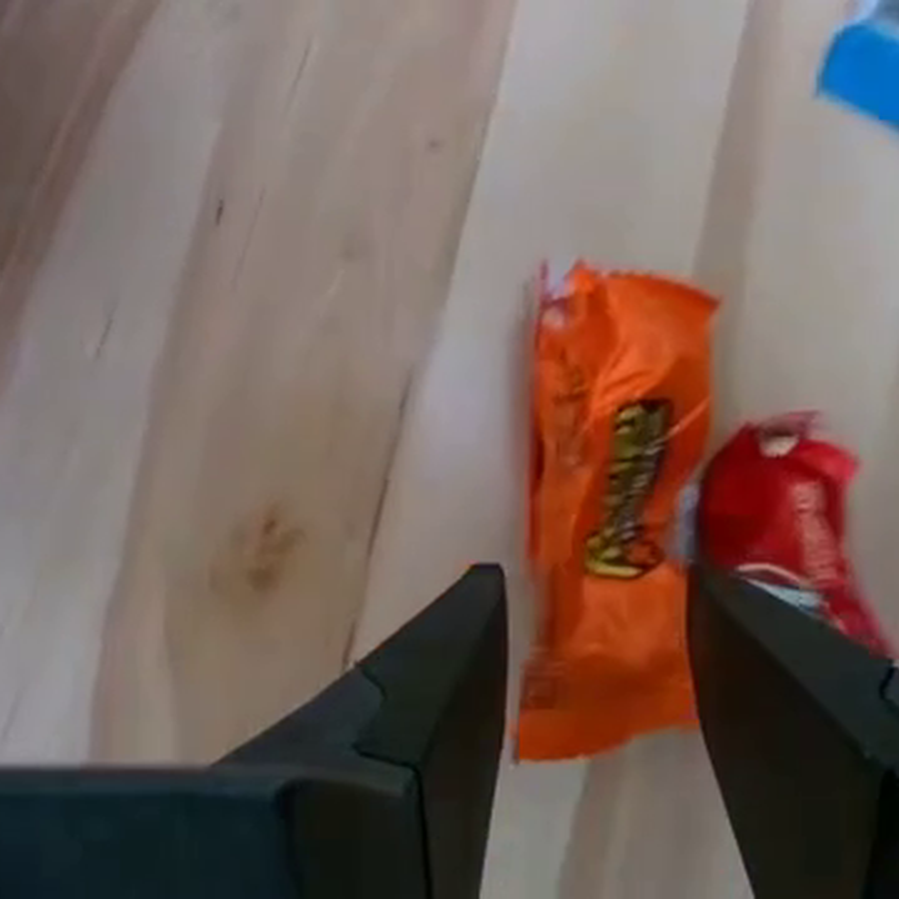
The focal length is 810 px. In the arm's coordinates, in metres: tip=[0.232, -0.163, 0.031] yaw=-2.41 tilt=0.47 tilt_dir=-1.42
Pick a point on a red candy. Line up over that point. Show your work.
Red candy: pixel (782, 513)
Going straight down, the gripper lands at: (565, 584)
Error right in the picture ≈ 0.036 m
Error up in the picture ≈ 0.010 m
Picture right, in the arm's axes = (cos(yaw), sin(yaw)) = (cos(-2.41), sin(-2.41)) = (-0.744, -0.668)
Picture up, in the arm's axes = (-sin(yaw), cos(yaw)) = (0.668, -0.744)
Move = error right × picture right + error up × picture up = 0.036 × (-0.744, -0.668) + 0.010 × (0.668, -0.744) = (-0.020, -0.031) m
Target = tip + move = (0.232, -0.163) + (-0.020, -0.031) = (0.212, -0.194) m
Distance to move = √((-0.020)² + (-0.031)²) = 0.037 m
Lined up before the move (within 0.02 m)? 0.037 ≥ 0.02, so no
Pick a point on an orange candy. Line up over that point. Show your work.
Orange candy: pixel (615, 550)
Going straight down, the gripper lands at: (565, 584)
Error right in the picture ≈ 0.008 m
Error up in the picture ≈ 0.005 m
Picture right, in the arm's axes = (cos(yaw), sin(yaw)) = (cos(-2.41), sin(-2.41)) = (-0.744, -0.668)
Picture up, in the arm's axes = (-sin(yaw), cos(yaw)) = (0.668, -0.744)
Move = error right × picture right + error up × picture up = 0.008 × (-0.744, -0.668) + 0.005 × (0.668, -0.744) = (-0.003, -0.009) m
Target = tip + move = (0.232, -0.163) + (-0.003, -0.009) = (0.229, -0.172) m
Distance to move = √((-0.003)² + (-0.009)²) = 0.009 m
Lined up before the move (within 0.02 m)? 0.009 < 0.02, so yes
